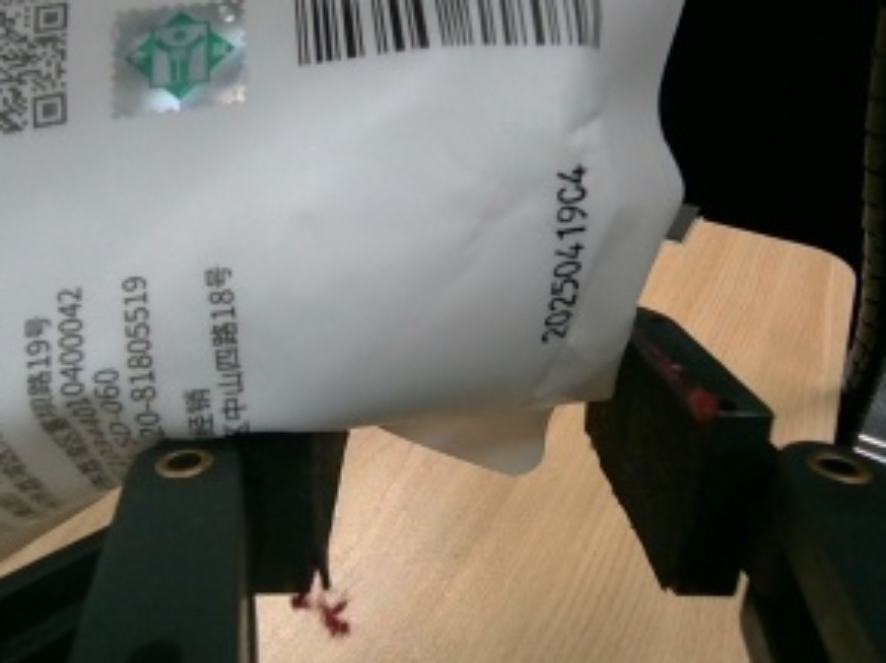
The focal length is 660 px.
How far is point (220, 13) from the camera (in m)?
0.066
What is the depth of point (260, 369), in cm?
6.3
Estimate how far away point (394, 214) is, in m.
0.063
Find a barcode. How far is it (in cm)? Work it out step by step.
Location: (385, 4)
Endpoints: (296, 7), (598, 7)
Span in the image = 598 - 296 = 302 px
Physical span ≈ 3.0 cm
Distance = focal length × physical span / span in the image = 660 × 3.0 / 302 = 6.6 cm
